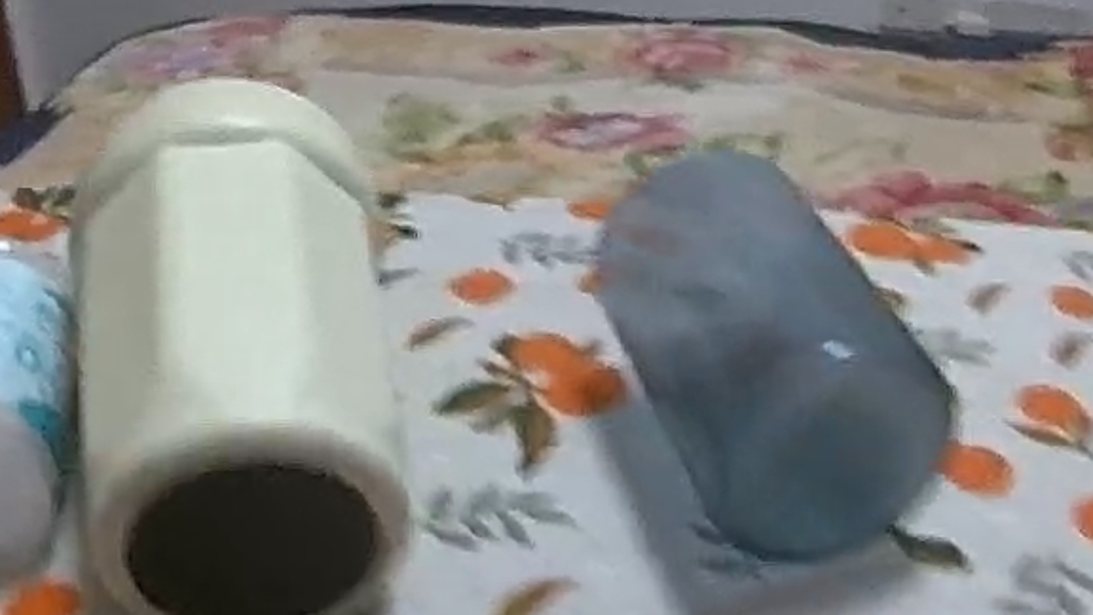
Input: If the camera wanted to lean toward the blue tumbler, which way would it lean, right or left?
Output: right
Input: Which half of the picture (right or left) would you mask so that the blue tumbler stays visible?
Output: left
